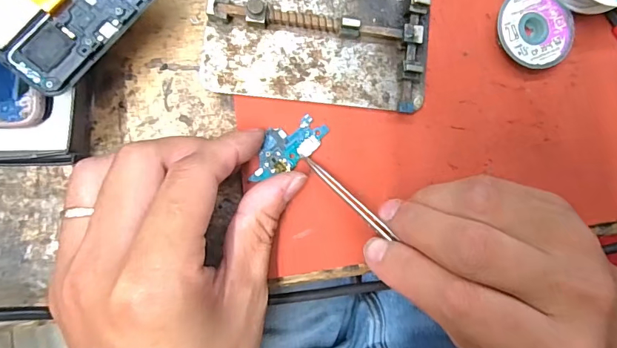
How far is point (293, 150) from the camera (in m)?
0.213
